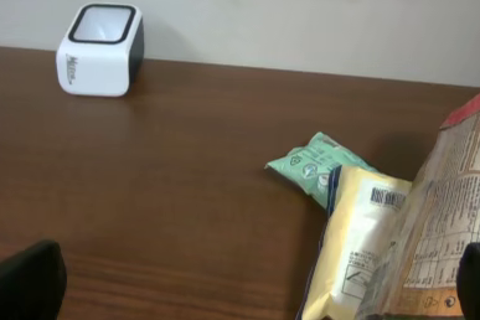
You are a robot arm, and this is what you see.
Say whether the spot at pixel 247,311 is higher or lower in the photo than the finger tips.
Lower.
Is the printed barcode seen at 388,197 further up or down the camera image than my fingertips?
Up.
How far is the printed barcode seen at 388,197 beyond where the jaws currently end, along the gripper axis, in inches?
Approx. 7.0 inches.
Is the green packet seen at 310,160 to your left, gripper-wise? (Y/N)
N.
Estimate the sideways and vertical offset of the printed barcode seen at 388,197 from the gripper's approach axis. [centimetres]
Right: 9.6 centimetres, then down: 11.1 centimetres.
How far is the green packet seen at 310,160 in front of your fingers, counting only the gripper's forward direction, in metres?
Approx. 0.244 metres.
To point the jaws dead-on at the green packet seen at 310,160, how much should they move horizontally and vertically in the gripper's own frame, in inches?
Right: 1.8 inches, then down: 4.6 inches.
